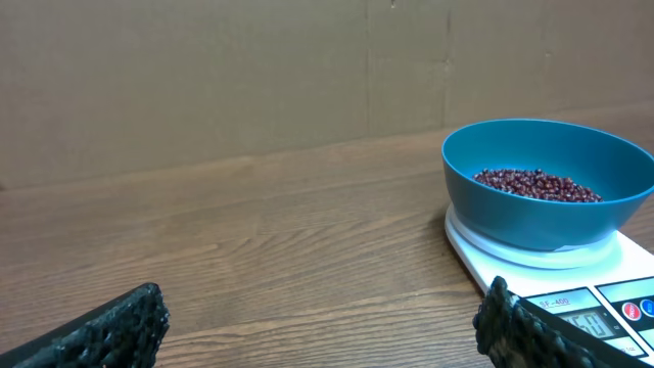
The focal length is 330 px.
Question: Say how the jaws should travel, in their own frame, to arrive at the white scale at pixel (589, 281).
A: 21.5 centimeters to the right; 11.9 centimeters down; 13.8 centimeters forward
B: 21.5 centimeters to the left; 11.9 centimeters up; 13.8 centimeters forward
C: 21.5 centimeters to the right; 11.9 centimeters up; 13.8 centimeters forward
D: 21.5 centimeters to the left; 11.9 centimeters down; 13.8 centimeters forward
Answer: A

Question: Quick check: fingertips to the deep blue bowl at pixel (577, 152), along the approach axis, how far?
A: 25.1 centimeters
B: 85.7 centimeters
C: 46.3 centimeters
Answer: A

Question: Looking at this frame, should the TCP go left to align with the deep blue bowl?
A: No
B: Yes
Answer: A

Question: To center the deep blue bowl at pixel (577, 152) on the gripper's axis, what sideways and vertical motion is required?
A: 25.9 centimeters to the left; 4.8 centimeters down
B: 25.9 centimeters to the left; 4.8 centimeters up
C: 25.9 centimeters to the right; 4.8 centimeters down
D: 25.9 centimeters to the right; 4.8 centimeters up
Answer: C

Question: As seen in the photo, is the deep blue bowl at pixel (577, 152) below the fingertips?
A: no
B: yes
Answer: A

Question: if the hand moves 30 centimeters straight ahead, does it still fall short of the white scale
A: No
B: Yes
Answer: A

